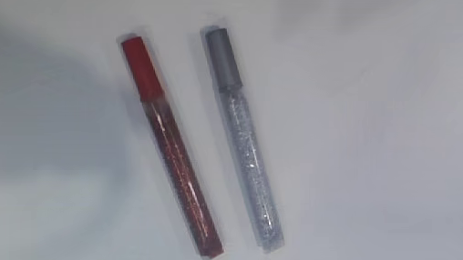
The silver-blue glue tube at (262, 207) has a depth from the camera of 260 mm.
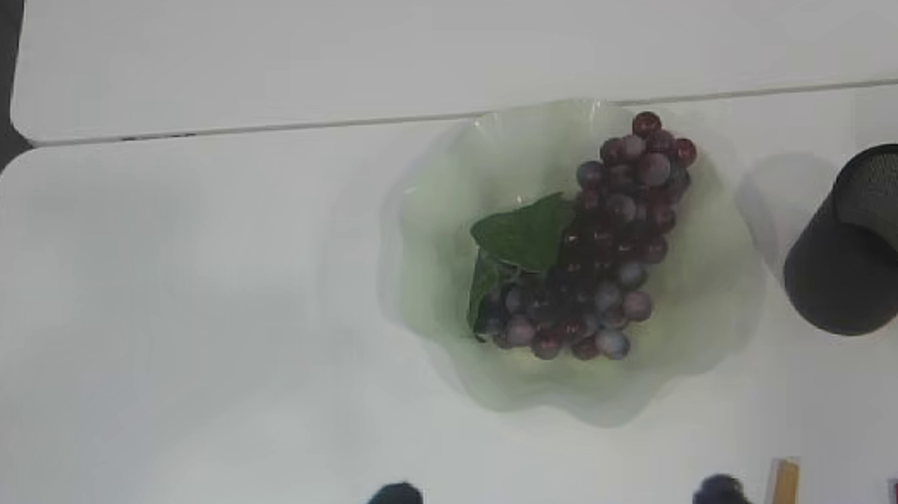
The green leaf at (523, 235) has a depth from the camera of 515 mm.
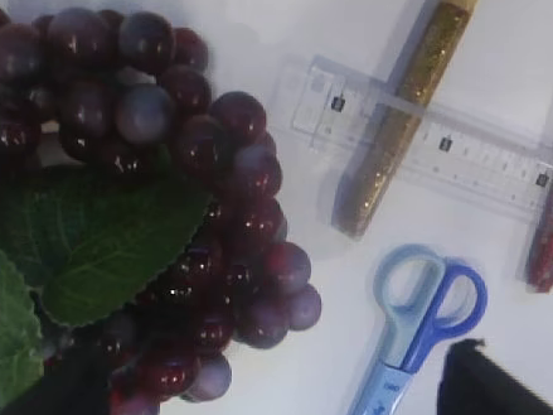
The green leaf at (155, 218) has a depth from the camera of 185 mm.
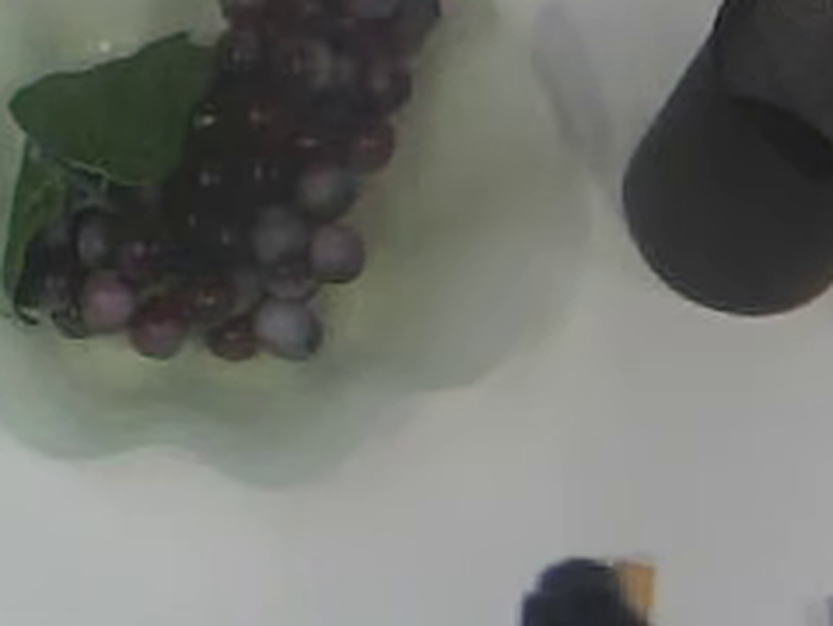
The green leaf at (110, 120) has a depth from the camera of 534 mm.
